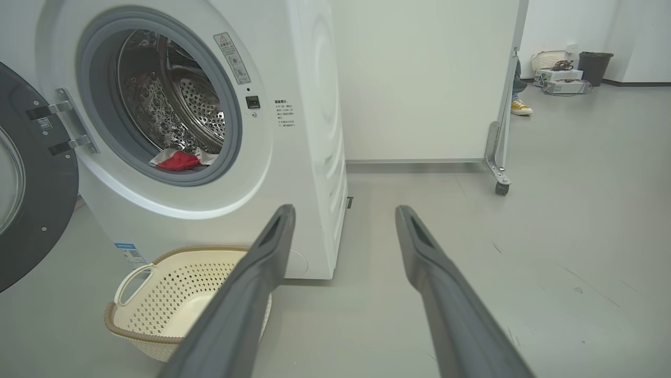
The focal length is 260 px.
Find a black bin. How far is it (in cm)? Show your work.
Pixel: (595, 65)
Endpoints: (578, 59), (605, 71)
Apparent span = √((605 − 578)² + (71 − 59)²) = 30 px
Physical span ≈ 28.2 cm
Distance from the camera = focal length × physical span ÷ apparent span = 260 × 28.2 ÷ 30 = 244.4 cm
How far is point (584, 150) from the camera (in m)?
1.22
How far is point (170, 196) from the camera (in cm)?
59.7
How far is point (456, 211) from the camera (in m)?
0.91
